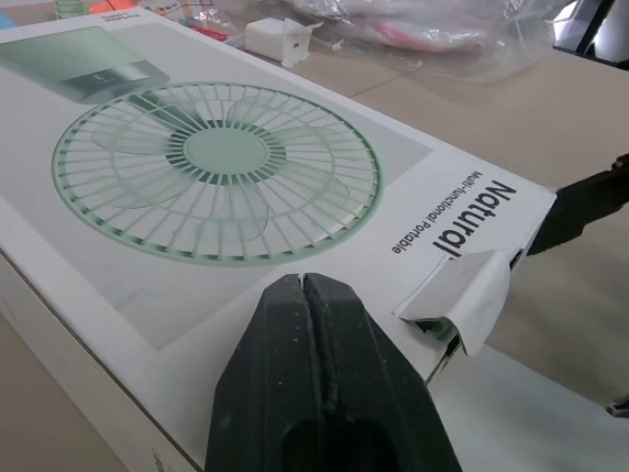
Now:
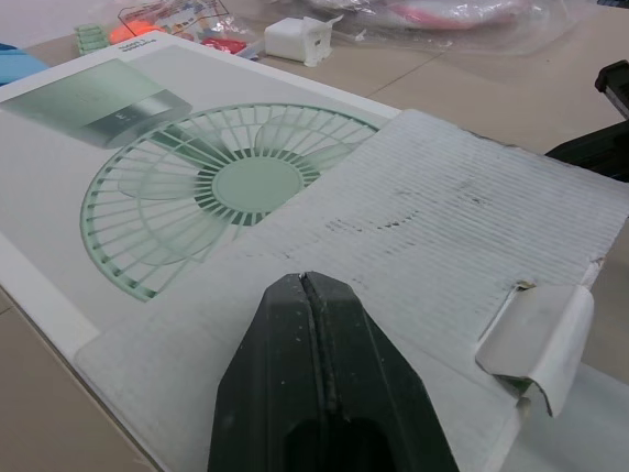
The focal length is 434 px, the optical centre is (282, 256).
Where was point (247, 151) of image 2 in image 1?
[220, 122]
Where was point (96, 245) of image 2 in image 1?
[66, 186]
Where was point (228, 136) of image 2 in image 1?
[202, 108]
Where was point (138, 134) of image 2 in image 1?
[114, 95]
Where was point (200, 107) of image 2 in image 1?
[178, 79]
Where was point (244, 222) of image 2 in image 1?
[211, 181]
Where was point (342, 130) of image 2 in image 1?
[309, 115]
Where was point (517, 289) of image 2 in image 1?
[447, 259]
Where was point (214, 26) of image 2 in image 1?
[197, 15]
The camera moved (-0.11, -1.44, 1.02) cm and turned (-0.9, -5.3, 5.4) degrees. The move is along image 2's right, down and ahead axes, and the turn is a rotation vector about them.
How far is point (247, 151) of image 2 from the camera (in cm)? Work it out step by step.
In image 1: (220, 122)
Lens distortion: small
Corrected for the turn = (220, 122) rotated by (0.9, 5.3, -5.4) degrees = (248, 120)
Shift in y = 120 - 151 = -31 px
Pixels from centre = 120 - 256 = -136 px
Depth = (focal length * move down - pixels from centre * move ahead) / shift = (434 * (-1.44) - (-136) * 1.02) / (-31) = (-624.96 - (-138.72)) / (-31) = -486.24 / (-31) = 15.7 cm
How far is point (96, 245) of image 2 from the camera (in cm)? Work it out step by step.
In image 1: (66, 186)
Lens distortion: small
Corrected for the turn = (66, 186) rotated by (0.9, 5.3, -5.4) degrees = (108, 200)
Shift in y = 200 - 245 = -45 px
Pixels from centre = 200 - 256 = -56 px
Depth = (focal length * move down - pixels from centre * move ahead) / shift = (434 * (-1.44) - (-56) * 1.02) / (-45) = (-624.96 - (-57.12)) / (-45) = -567.84 / (-45) = 12.6 cm
